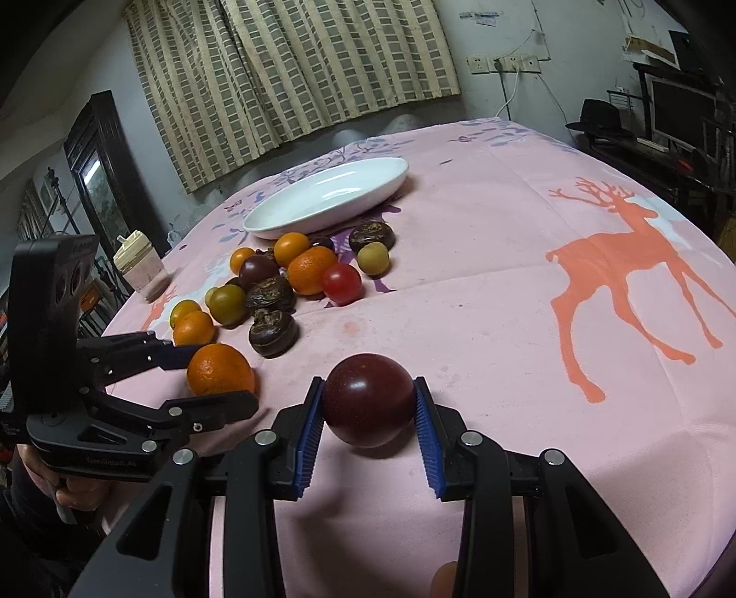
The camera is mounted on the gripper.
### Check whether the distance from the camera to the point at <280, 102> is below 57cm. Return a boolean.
false

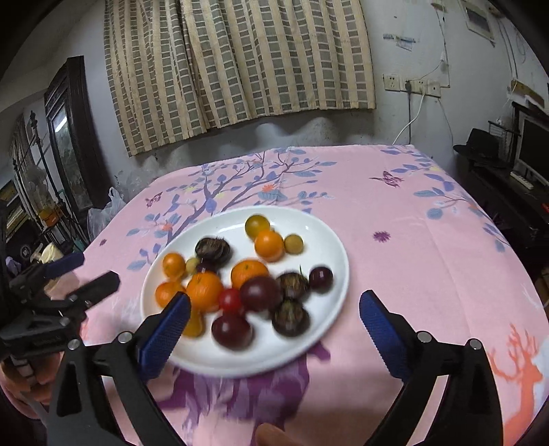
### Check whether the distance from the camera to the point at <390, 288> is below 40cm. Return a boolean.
true

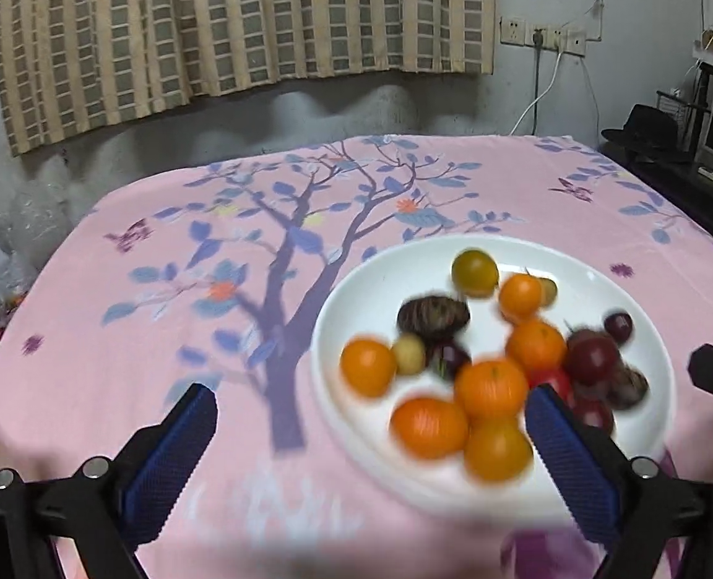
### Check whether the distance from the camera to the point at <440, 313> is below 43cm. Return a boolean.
true

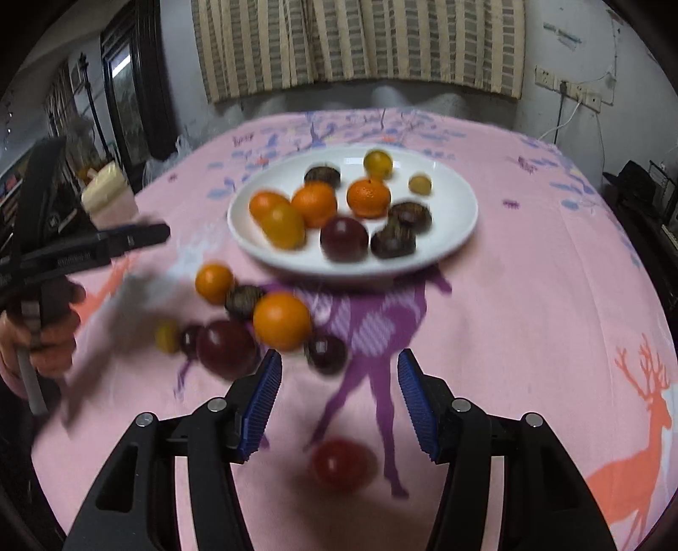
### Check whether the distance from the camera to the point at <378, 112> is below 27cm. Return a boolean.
false

